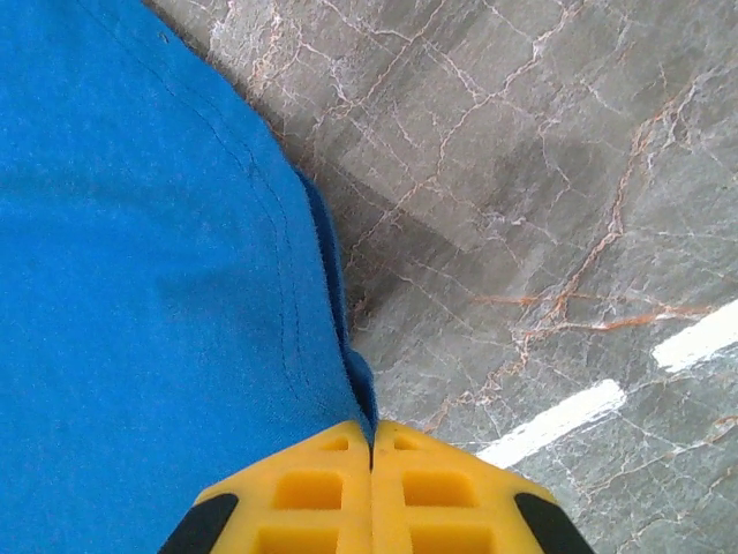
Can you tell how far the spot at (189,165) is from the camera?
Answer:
17.1 centimetres
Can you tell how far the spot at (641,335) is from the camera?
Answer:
13.5 centimetres
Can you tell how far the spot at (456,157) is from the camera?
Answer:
14.4 centimetres
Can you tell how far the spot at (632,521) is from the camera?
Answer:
14.7 centimetres
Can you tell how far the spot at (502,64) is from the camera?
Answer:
13.4 centimetres
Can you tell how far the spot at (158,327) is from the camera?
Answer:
18.1 centimetres
